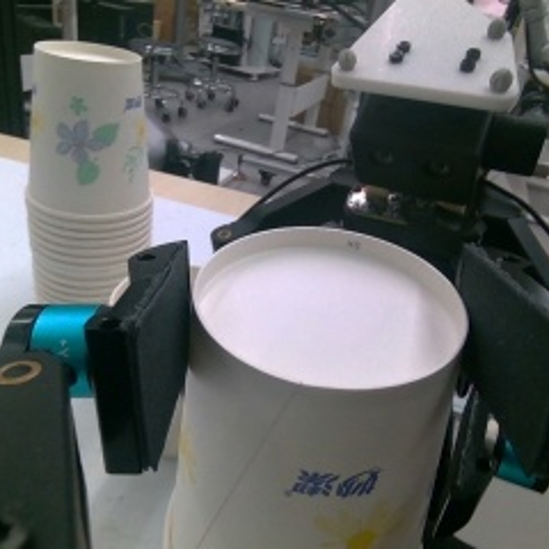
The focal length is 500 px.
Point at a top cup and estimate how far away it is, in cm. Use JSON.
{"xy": [88, 124], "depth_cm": 24.9}
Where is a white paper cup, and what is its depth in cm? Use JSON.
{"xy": [330, 325], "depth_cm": 8.5}
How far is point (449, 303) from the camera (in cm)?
9.4
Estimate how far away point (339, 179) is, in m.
0.190
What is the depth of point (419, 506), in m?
0.089
